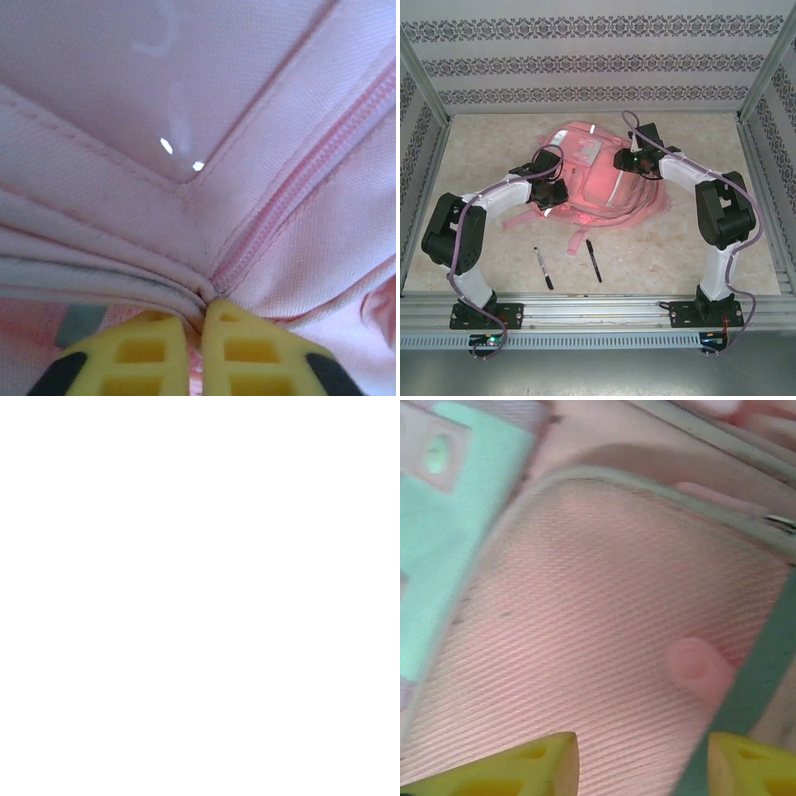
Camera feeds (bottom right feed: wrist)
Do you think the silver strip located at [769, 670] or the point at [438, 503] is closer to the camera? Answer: silver strip located at [769, 670]
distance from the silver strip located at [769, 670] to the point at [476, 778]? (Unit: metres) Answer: 0.066
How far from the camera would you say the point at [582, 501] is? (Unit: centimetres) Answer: 12.0
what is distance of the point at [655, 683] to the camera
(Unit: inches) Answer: 4.2
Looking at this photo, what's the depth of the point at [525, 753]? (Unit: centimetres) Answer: 8.1
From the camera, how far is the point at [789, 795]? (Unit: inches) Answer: 2.7
